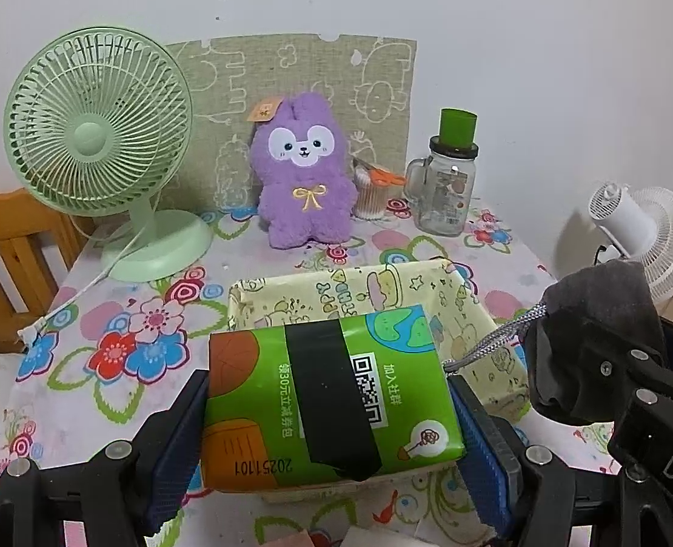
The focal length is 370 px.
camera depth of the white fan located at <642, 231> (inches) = 22.5
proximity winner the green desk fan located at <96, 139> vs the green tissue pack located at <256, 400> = green tissue pack
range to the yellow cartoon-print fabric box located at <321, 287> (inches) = 12.2
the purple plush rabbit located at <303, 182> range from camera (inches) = 18.9
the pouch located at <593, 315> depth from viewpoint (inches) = 4.6
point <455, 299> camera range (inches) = 12.2
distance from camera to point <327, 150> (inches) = 19.4
